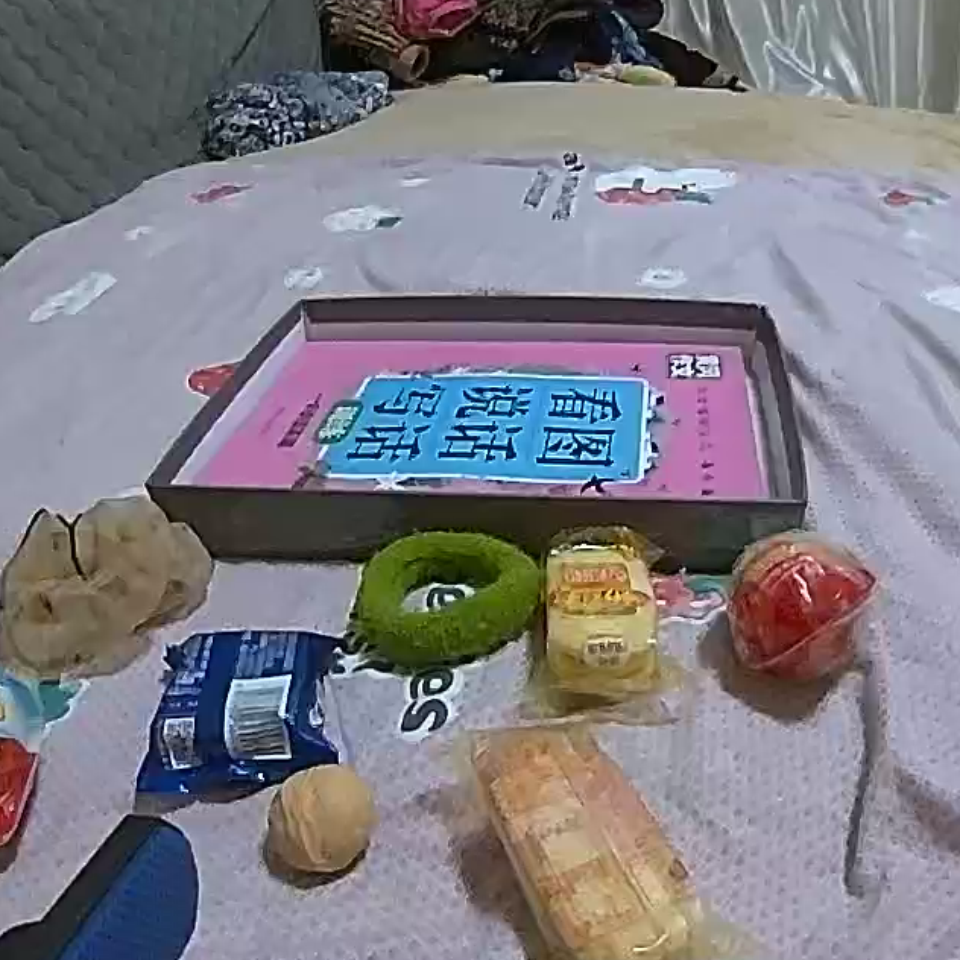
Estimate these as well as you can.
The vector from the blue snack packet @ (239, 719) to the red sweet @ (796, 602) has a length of 188 mm.
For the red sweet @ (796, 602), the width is 44 mm.
